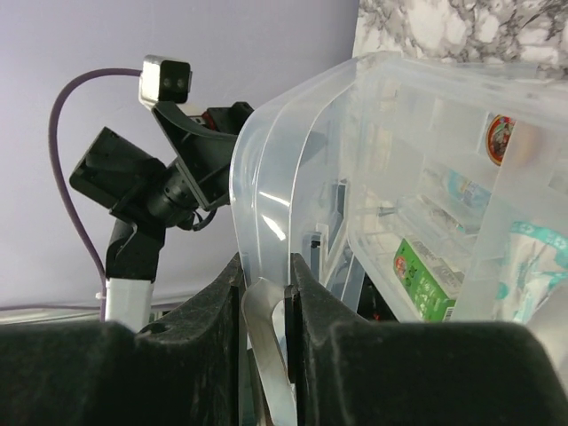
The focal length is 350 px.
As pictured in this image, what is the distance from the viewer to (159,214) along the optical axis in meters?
0.388

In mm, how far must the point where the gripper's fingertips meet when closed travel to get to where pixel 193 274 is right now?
703

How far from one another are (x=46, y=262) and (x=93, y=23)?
48.0cm

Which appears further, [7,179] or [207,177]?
[7,179]

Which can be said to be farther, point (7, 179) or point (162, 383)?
point (7, 179)

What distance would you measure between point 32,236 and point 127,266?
421 millimetres

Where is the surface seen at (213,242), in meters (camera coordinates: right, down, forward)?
(-0.162, 0.063, 0.784)

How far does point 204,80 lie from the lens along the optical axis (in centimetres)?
58.7

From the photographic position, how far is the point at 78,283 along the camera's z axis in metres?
0.758

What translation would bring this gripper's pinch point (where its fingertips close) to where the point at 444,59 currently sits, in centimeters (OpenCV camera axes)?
(17.1, -17.8, 20.9)

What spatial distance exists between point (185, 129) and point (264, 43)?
1.179 feet

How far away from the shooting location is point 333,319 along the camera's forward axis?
77mm

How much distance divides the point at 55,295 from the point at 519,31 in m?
0.906

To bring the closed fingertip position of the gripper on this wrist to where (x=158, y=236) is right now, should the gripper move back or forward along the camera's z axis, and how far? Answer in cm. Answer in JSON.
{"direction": "forward", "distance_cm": 24.9}

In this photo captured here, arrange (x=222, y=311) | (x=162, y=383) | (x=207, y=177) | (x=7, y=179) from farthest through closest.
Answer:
(x=7, y=179)
(x=207, y=177)
(x=222, y=311)
(x=162, y=383)

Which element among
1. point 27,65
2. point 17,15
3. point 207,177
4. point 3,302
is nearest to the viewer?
point 207,177

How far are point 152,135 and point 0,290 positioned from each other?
48.3 cm

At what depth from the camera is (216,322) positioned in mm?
76

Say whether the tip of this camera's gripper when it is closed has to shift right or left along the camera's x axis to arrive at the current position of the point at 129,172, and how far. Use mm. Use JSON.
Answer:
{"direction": "left", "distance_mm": 156}

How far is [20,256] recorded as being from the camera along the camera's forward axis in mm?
693

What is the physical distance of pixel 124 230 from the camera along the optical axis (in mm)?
390

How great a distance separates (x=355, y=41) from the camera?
558 mm

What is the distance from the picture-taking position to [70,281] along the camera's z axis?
751 mm

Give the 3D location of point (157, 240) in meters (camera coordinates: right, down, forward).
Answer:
(-0.145, 0.030, 0.395)

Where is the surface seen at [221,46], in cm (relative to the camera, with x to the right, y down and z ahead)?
(-10.4, -27.2, 56.3)

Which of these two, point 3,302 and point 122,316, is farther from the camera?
point 3,302

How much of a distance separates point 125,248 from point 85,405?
389mm
